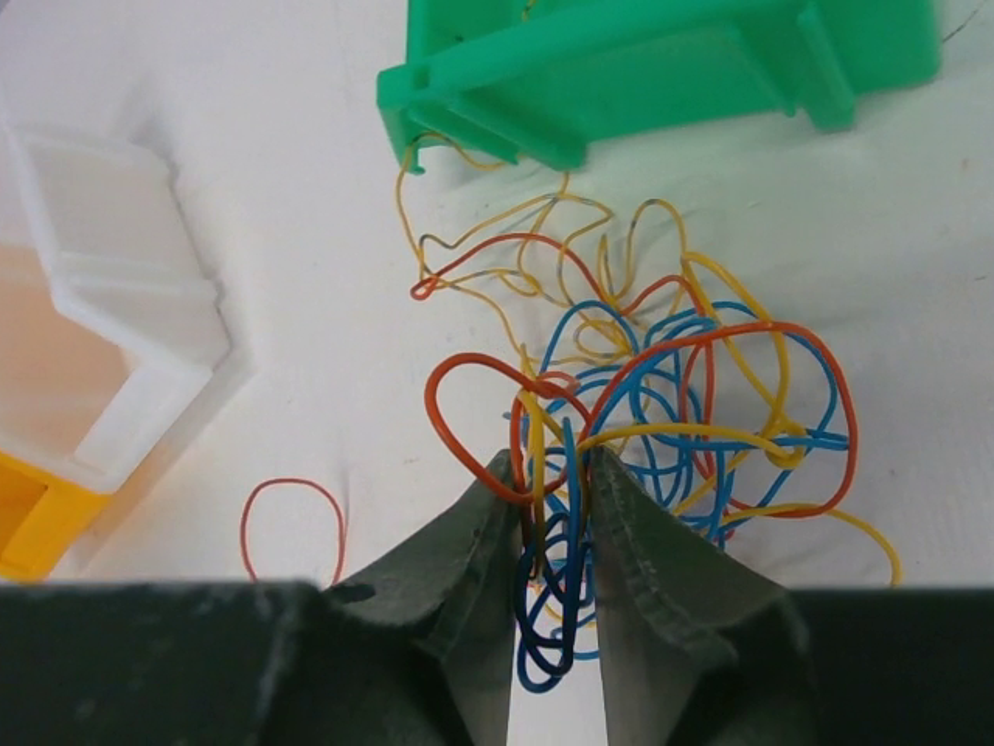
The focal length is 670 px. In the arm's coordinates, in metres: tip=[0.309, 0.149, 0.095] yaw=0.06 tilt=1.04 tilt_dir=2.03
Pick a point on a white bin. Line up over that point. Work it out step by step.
White bin: pixel (101, 283)
Spot straight below the gripper: (672, 444)
Gap right in the picture: about -0.256 m
Gap up in the picture: about 0.069 m
Picture right, in the arm's axes = (cos(yaw), sin(yaw)) = (cos(0.06), sin(0.06)) = (0.998, 0.060)
Picture up, in the arm's axes = (-sin(yaw), cos(yaw)) = (-0.060, 0.998)
Move = gap right * picture right + gap up * picture up = -0.256 * (0.998, 0.060) + 0.069 * (-0.060, 0.998) = (-0.260, 0.054) m
Goal = tip + move = (0.309, 0.149) + (-0.260, 0.054) = (0.049, 0.203) m
Distance to move = sqrt((-0.260)^2 + 0.054^2) = 0.266 m
Lined up before moving (within 0.02 m)? 0.266 >= 0.02, so no
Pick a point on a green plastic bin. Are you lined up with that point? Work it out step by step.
Green plastic bin: pixel (544, 78)
Spot straight below the gripper: (672, 444)
Gap right in the picture: about -0.011 m
Gap up in the picture: about 0.097 m
Picture right, in the arm's axes = (cos(yaw), sin(yaw)) = (cos(0.06), sin(0.06)) = (0.998, 0.060)
Picture up, in the arm's axes = (-sin(yaw), cos(yaw)) = (-0.060, 0.998)
Move = gap right * picture right + gap up * picture up = -0.011 * (0.998, 0.060) + 0.097 * (-0.060, 0.998) = (-0.017, 0.096) m
Goal = tip + move = (0.309, 0.149) + (-0.017, 0.096) = (0.292, 0.245) m
Distance to move = sqrt((-0.017)^2 + 0.096^2) = 0.097 m
Lined up (within 0.02 m)? 0.097 >= 0.02, so no
